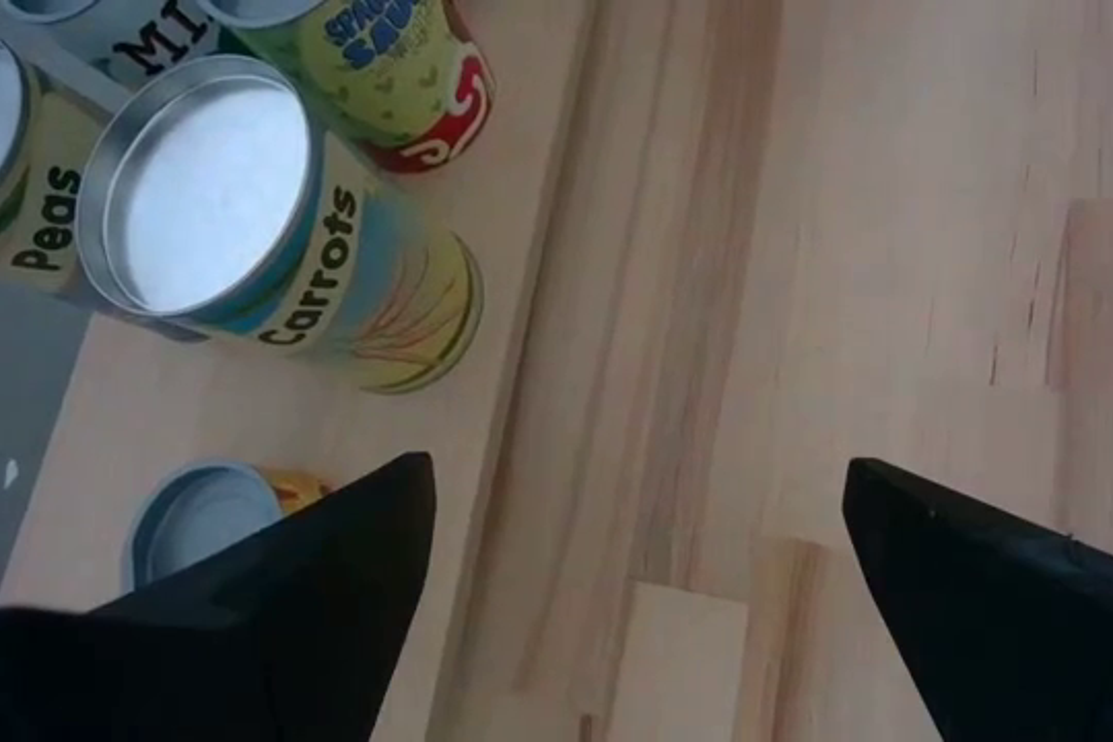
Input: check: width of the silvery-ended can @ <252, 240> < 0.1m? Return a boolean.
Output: true
